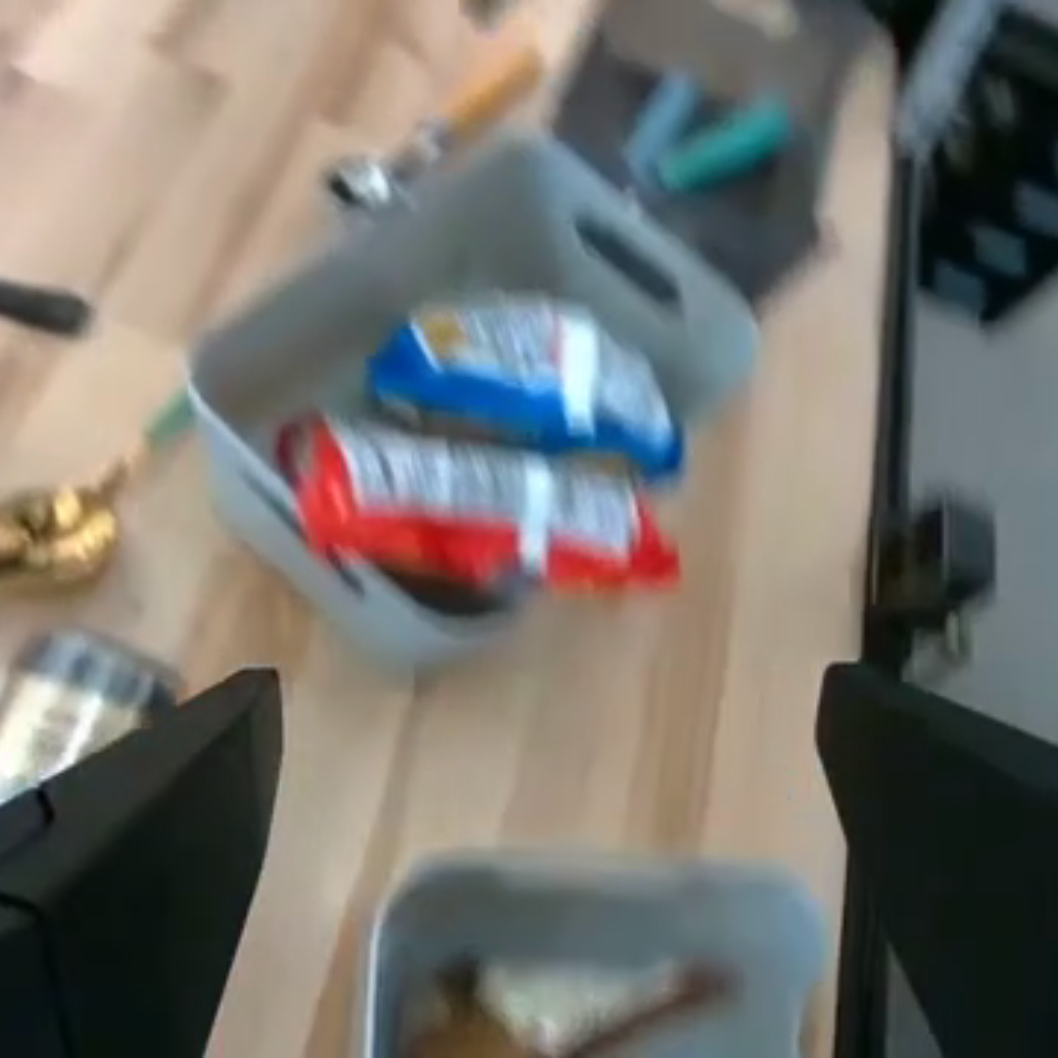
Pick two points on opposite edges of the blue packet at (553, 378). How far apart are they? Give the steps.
True span ≈ 9.9 cm
Edges: (391, 334), (668, 410)
Apparent span = √((668 − 391)² + (410 − 334)²) = 287 px
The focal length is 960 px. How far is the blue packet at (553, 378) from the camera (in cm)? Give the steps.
Distance = focal length × true span ÷ apparent span = 960 × 9.9 ÷ 287 = 33.1 cm
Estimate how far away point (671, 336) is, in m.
0.403
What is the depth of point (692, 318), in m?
0.391
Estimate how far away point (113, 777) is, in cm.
7.6
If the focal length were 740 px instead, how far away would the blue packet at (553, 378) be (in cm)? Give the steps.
Distance = focal length × true span ÷ apparent span = 740 × 9.9 ÷ 287 = 25.5 cm
